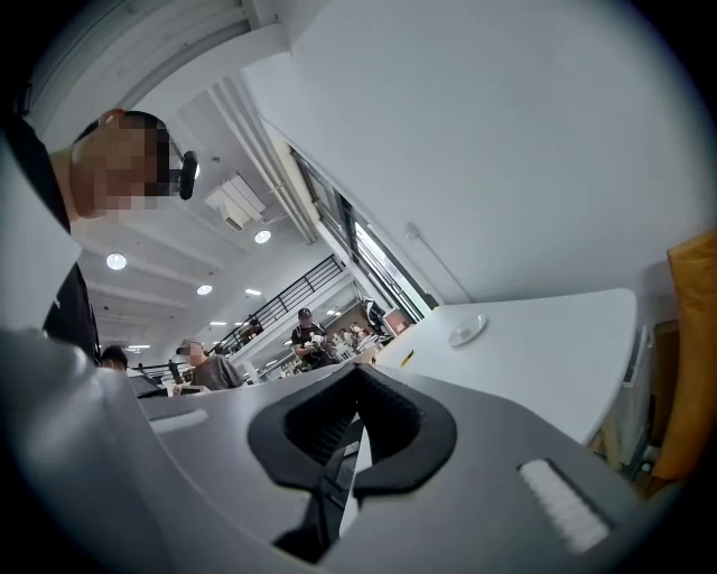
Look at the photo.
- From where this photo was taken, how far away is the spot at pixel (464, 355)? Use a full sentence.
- The camera is separated from the spot at pixel (464, 355) by 450 mm.
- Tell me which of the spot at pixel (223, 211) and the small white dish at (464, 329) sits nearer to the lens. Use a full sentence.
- Of the small white dish at (464, 329) and the spot at pixel (223, 211), the one nearer the lens is the small white dish at (464, 329).
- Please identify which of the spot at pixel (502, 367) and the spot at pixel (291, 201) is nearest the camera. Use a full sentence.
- Measured from the camera, the closer of the spot at pixel (502, 367) and the spot at pixel (291, 201) is the spot at pixel (502, 367).
